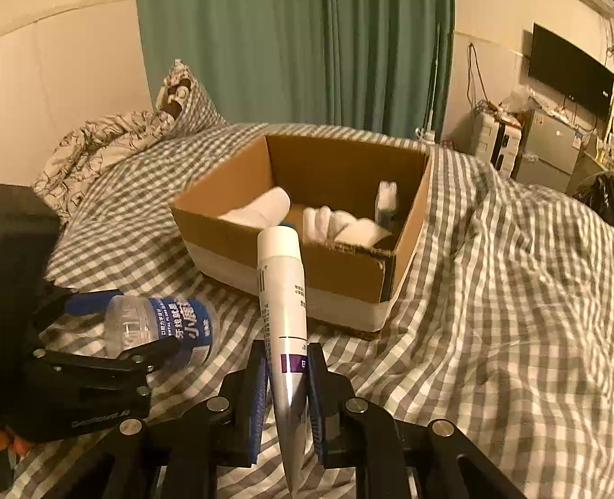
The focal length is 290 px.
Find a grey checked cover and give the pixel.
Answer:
[517, 313]

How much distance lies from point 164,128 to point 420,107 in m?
1.946

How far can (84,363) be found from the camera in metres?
0.111

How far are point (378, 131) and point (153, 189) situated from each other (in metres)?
2.043

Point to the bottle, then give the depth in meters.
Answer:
(161, 327), 0.188 meters

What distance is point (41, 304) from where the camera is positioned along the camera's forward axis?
0.125 metres

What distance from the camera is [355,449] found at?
0.197 ft

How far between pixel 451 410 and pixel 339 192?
29.4 centimetres

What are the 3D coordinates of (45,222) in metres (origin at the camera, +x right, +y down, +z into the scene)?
(-0.095, -0.013, 0.071)

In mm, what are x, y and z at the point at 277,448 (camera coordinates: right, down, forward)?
(-19, 139, 165)

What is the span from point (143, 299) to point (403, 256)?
0.669 feet

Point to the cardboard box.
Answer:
(308, 261)

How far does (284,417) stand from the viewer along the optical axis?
0.297 ft

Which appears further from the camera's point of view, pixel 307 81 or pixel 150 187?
pixel 307 81

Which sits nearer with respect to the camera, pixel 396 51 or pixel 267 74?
pixel 267 74

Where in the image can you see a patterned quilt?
(101, 146)

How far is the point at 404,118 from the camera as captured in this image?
6.400 feet

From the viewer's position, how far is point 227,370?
0.763 feet

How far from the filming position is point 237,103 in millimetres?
1177

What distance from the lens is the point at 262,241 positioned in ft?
0.416

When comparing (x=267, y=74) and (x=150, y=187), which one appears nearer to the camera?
(x=150, y=187)

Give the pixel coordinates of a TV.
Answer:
(568, 72)
